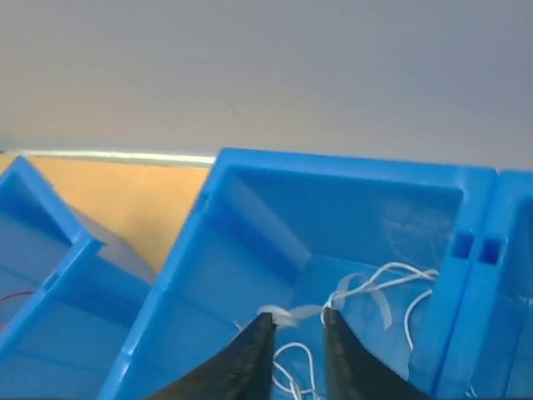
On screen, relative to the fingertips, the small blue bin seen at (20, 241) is higher.
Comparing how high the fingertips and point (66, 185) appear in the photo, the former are lower.
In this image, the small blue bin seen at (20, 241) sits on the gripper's left.
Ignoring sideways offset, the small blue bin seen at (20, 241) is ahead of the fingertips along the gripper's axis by 7.0in.
